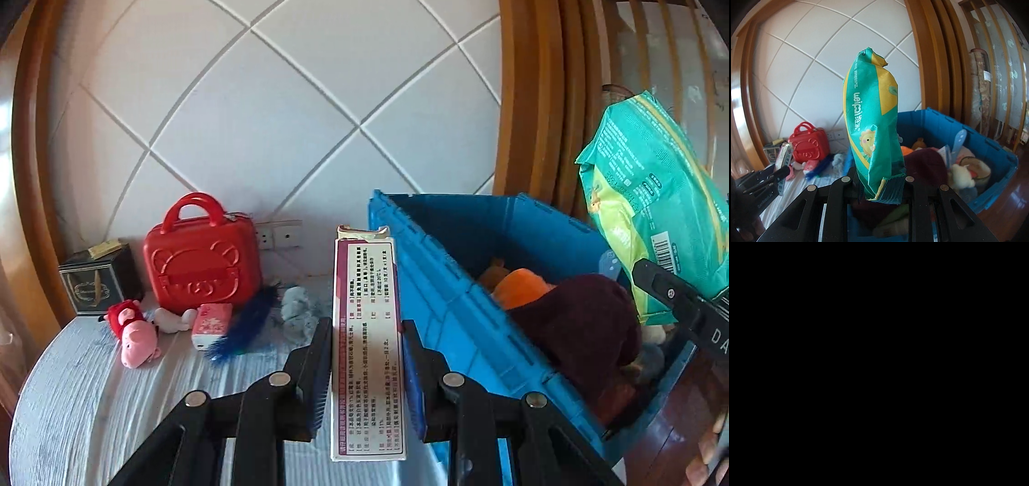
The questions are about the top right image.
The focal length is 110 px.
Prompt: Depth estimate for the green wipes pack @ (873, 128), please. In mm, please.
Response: I'd say 68 millimetres.

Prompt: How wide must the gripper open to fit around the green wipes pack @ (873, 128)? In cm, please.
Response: roughly 3.4 centimetres

